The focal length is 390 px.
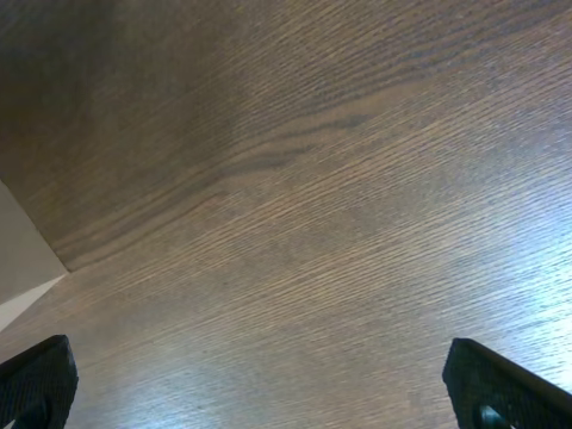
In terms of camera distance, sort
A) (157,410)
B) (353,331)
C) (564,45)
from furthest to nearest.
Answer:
1. (157,410)
2. (353,331)
3. (564,45)

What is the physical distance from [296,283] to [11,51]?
10.42 inches

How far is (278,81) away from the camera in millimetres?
236

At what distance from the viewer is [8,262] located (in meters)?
0.255

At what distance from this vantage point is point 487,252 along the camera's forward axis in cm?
23.1

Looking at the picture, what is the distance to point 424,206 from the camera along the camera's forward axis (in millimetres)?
233

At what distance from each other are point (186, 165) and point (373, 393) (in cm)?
19.8

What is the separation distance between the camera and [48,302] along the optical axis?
0.995 feet

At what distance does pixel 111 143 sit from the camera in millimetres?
266

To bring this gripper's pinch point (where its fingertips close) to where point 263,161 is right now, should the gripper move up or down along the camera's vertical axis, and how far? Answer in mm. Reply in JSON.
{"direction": "up", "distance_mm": 68}

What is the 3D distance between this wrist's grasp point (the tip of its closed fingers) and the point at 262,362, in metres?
0.193

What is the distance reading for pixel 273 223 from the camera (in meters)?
0.253

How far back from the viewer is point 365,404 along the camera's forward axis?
0.264 m

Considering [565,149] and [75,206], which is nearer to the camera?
[565,149]

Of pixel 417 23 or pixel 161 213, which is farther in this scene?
pixel 161 213

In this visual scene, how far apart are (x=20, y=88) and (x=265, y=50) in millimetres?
187

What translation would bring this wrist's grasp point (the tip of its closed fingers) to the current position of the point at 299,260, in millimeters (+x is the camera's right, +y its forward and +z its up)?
(14, 159, 5)

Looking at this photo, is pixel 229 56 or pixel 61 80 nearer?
pixel 229 56

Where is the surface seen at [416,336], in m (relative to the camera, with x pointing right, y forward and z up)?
(0.082, 0.248, -0.077)

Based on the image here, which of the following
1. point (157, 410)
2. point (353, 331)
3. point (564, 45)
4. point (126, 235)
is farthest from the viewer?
point (157, 410)

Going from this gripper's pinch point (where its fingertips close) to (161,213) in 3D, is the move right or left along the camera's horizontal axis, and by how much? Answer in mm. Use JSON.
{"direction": "left", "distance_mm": 82}

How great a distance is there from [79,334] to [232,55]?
0.246 m

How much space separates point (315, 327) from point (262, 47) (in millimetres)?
182

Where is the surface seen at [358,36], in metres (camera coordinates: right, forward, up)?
(0.041, 0.222, 0.102)

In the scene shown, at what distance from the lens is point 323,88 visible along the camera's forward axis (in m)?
0.231

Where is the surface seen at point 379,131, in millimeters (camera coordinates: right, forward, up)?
(55, 230, 49)

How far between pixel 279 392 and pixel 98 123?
230mm
